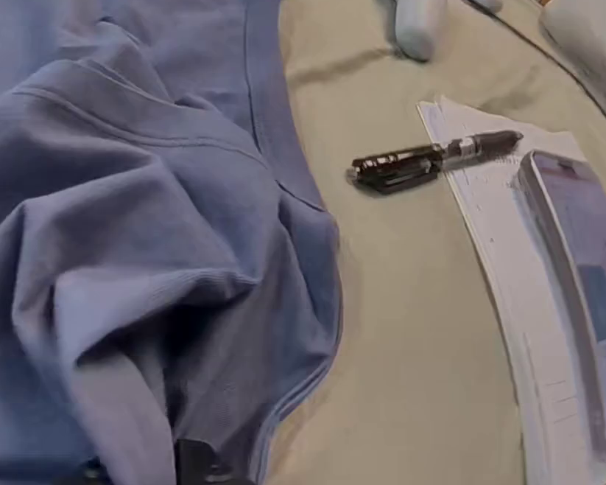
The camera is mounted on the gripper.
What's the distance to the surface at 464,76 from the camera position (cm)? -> 26.8 cm
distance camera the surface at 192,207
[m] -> 0.119 m
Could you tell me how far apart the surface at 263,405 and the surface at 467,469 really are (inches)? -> 3.3 in
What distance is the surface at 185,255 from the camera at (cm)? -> 11.0 cm
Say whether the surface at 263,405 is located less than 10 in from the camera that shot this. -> yes
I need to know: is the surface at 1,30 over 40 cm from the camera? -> no
